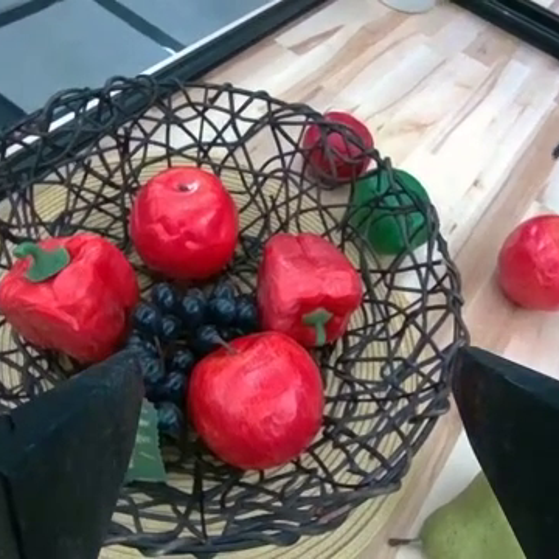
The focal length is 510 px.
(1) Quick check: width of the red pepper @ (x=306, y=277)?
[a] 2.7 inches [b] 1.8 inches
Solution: [a] 2.7 inches
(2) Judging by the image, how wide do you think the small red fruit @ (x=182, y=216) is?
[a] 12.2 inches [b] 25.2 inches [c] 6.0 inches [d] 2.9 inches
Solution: [d] 2.9 inches
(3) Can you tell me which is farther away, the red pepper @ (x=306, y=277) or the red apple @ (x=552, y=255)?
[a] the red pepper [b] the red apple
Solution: [b] the red apple
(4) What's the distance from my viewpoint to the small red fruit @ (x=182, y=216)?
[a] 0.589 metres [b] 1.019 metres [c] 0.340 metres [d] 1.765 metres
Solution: [c] 0.340 metres
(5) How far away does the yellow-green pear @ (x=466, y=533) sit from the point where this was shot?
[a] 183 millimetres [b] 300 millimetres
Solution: [b] 300 millimetres
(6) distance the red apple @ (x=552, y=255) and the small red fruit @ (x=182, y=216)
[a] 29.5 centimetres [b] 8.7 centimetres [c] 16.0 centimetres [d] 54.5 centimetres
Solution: [a] 29.5 centimetres
